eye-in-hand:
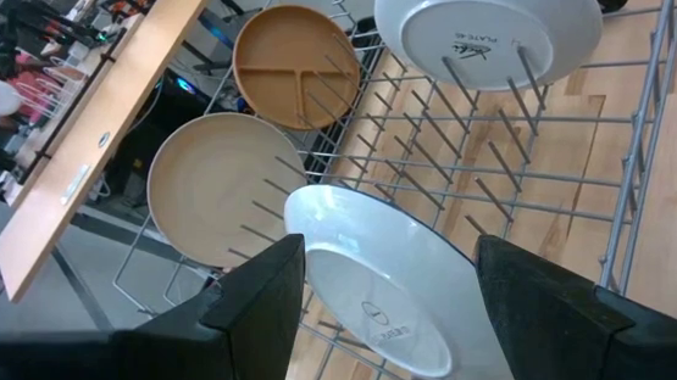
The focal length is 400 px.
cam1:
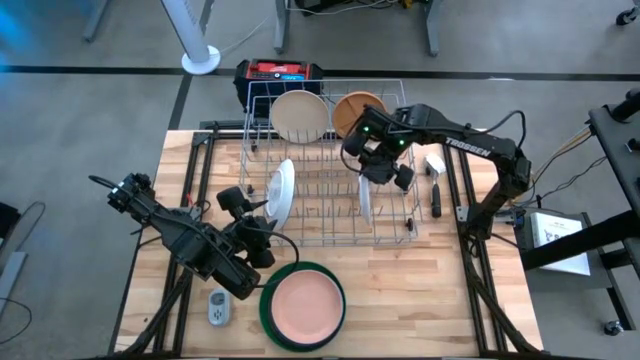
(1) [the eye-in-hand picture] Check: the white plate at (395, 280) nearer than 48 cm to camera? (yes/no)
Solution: Yes
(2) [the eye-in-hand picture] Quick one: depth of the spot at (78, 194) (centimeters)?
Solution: 155.6
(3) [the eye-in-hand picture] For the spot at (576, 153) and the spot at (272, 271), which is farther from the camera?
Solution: spot at (576, 153)
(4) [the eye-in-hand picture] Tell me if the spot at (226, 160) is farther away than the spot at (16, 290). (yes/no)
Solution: No
